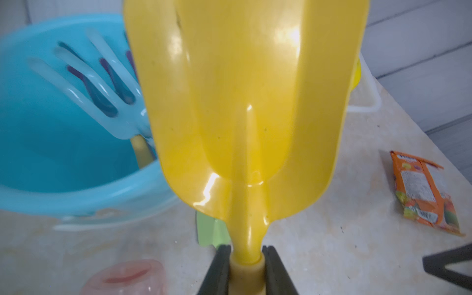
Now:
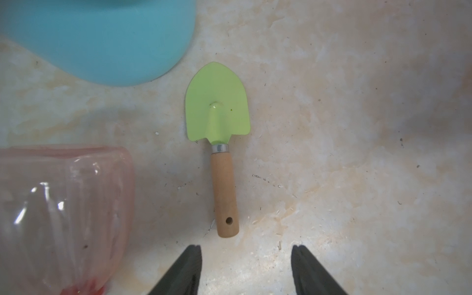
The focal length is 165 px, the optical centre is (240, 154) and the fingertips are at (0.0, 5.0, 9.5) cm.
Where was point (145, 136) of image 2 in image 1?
[167, 245]
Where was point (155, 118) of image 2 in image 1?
[175, 230]
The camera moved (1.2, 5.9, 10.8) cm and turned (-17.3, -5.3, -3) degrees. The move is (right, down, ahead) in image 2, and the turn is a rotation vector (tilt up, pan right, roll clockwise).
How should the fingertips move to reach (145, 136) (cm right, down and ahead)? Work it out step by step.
In image 1: (167, 245)
Lens distortion: small, but non-square pixels can throw off triangulation
Depth ≈ 17.6 cm
Right of the camera = (x - centre x) * depth / focal length = (145 - 240) * 17.6 / 165 = -10.1 cm
Down from the camera = (y - centre y) * depth / focal length = (136 - 154) * 17.6 / 165 = -1.9 cm
Offset = (right, down, depth) - fingertips = (-10.1, -1.9, 17.6) - (0.0, 5.0, 9.5) = (-10.1, -6.9, 8.1) cm
Between the fingers? no
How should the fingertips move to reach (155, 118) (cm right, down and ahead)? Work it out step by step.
In image 1: (175, 230)
Lens distortion: small, but non-square pixels can throw off triangulation
Depth ≈ 18.0 cm
Right of the camera = (x - centre x) * depth / focal length = (155 - 240) * 18.0 / 165 = -9.3 cm
Down from the camera = (y - centre y) * depth / focal length = (118 - 154) * 18.0 / 165 = -3.9 cm
Offset = (right, down, depth) - fingertips = (-9.3, -3.9, 18.0) - (0.0, 5.0, 9.5) = (-9.3, -8.9, 8.5) cm
Between the fingers? no
